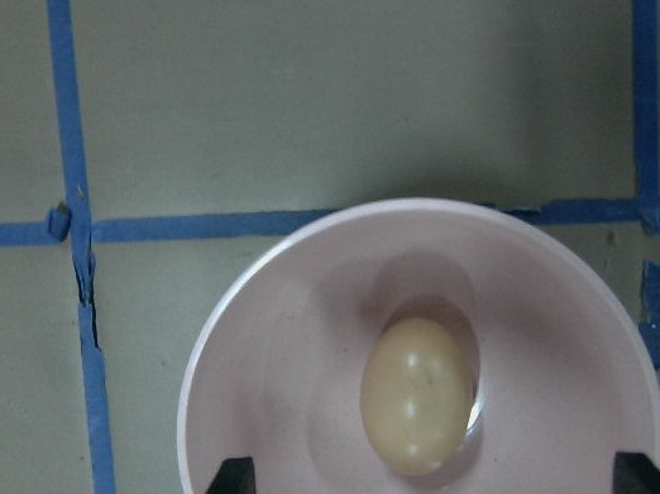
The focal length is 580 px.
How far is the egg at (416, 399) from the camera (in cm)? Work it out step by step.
Physical span ≈ 5.6 cm
Edges: (416, 317), (416, 474)
Span in the image = 474 - 317 = 157 px
Depth = focal length · physical span / span in the image = 580 · 5.6 / 157 = 20.7 cm
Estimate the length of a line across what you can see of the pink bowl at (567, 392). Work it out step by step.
Physical span ≈ 13.7 cm
Edges: (185, 380), (655, 380)
Span in the image = 655 - 185 = 470 px
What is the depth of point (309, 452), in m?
0.230
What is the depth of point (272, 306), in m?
0.195
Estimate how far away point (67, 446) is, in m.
0.246
